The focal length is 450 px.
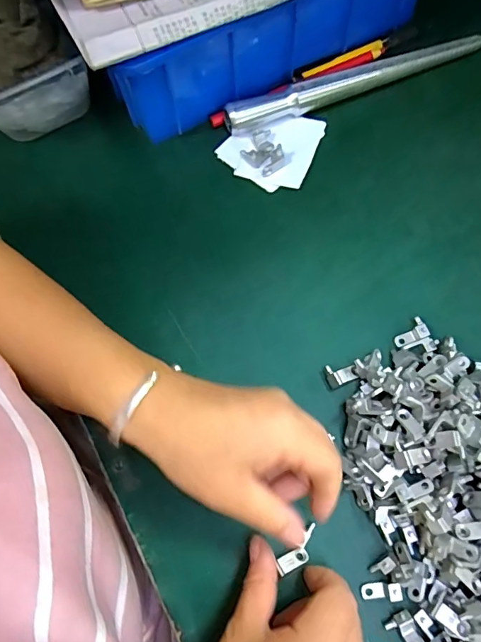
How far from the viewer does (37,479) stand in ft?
0.65

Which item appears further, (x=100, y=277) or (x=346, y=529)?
(x=100, y=277)

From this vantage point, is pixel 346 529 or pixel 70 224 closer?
pixel 346 529

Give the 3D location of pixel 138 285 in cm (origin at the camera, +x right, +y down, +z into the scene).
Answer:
(-8.0, -2.7, 36.2)

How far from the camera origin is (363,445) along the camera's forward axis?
0.955 feet

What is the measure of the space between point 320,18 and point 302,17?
1.7 centimetres

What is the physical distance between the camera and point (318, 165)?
379 mm

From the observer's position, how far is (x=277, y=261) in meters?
0.35

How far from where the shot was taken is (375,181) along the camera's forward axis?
376mm

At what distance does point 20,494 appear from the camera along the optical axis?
189mm

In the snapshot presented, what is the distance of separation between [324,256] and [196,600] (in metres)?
0.26

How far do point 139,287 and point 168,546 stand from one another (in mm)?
192

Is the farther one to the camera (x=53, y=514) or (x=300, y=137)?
(x=300, y=137)

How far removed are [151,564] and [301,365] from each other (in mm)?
165

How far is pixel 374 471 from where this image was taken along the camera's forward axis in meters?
0.27

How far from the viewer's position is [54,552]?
19.7 centimetres

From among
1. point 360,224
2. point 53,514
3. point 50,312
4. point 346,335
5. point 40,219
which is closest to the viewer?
point 53,514

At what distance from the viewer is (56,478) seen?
0.682 ft

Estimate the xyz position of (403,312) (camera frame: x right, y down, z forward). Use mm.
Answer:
(123, -6, 333)

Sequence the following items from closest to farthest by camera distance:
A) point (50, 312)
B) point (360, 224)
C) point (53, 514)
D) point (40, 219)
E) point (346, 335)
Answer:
1. point (53, 514)
2. point (50, 312)
3. point (346, 335)
4. point (360, 224)
5. point (40, 219)

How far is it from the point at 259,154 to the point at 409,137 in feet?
0.43

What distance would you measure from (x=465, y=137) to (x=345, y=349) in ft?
0.73

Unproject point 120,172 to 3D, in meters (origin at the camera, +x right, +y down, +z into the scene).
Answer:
(-0.101, -0.125, 0.400)
